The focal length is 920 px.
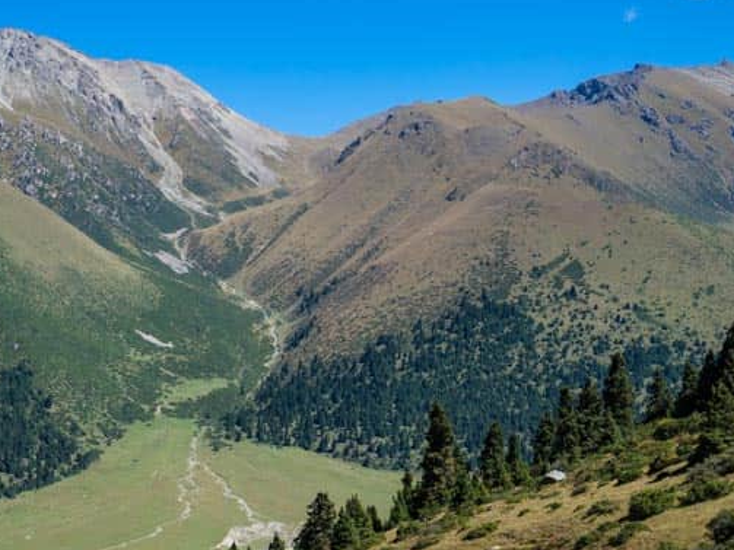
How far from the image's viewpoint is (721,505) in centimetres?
6869

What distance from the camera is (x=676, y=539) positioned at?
64385mm

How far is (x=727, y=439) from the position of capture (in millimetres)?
83872

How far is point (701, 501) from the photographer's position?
7184 cm

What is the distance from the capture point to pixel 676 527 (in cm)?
6675
